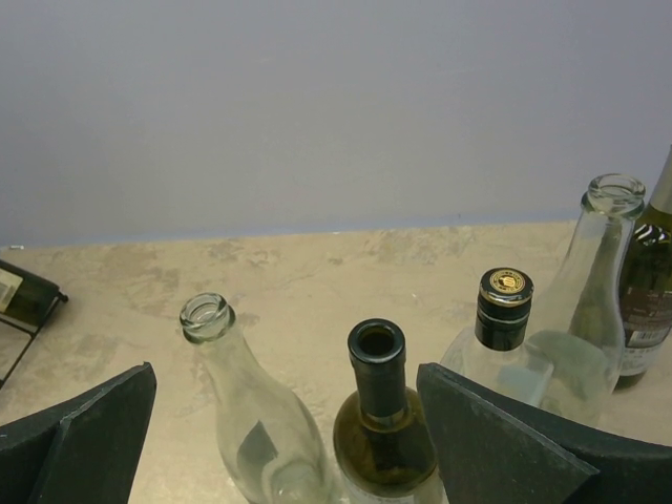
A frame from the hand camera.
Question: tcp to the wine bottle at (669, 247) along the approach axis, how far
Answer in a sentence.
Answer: Along where the gripper points, the separation between its tips and the wine bottle at (669, 247) is 18.0 cm.

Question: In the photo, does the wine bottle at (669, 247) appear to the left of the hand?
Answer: No

